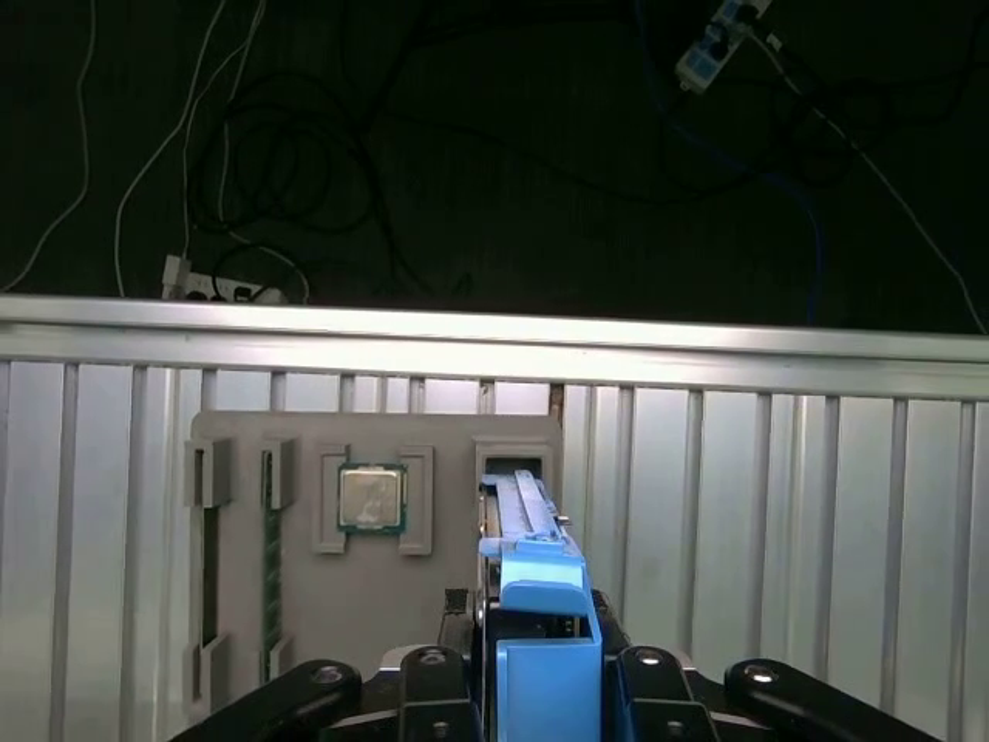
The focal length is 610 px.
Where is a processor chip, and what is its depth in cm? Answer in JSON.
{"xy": [373, 498], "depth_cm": 32.8}
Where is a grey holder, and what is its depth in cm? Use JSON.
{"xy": [450, 441], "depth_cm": 34.1}
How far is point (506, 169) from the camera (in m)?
1.186
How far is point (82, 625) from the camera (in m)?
0.349
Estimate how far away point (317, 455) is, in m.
0.334
